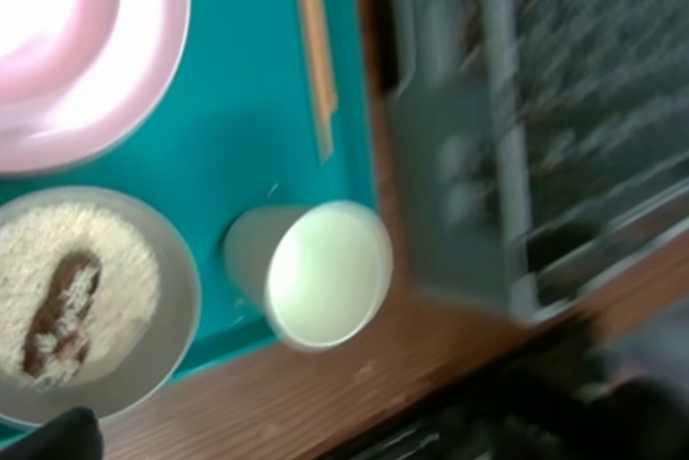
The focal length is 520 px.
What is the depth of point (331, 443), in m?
0.41
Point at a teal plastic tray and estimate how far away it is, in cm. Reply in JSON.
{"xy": [218, 158], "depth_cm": 31.7}
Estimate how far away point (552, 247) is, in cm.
43.4
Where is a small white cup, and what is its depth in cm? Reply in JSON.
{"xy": [308, 253], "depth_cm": 27.3}
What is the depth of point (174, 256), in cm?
28.2
